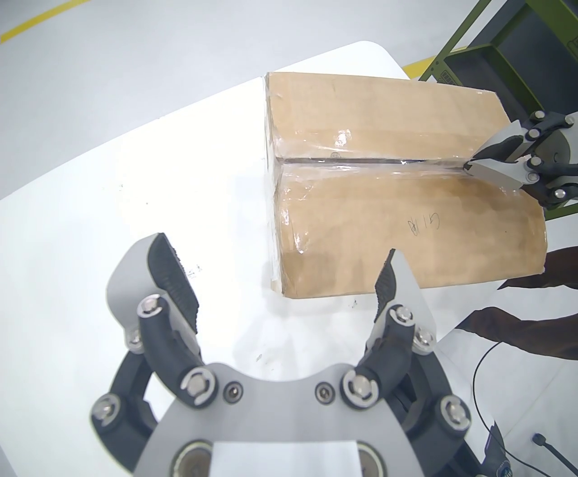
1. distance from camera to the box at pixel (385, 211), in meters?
The camera is 0.204 meters from the box at pixel (385, 211).
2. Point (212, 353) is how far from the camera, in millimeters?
It's 321 millimeters away.
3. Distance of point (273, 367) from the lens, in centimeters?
I'd estimate 32.6 centimeters.
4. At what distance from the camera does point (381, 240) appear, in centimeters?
Maybe 19.9 centimeters.
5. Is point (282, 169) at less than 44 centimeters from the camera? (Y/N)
Y
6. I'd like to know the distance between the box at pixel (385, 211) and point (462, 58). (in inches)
Close to 39.8 inches.
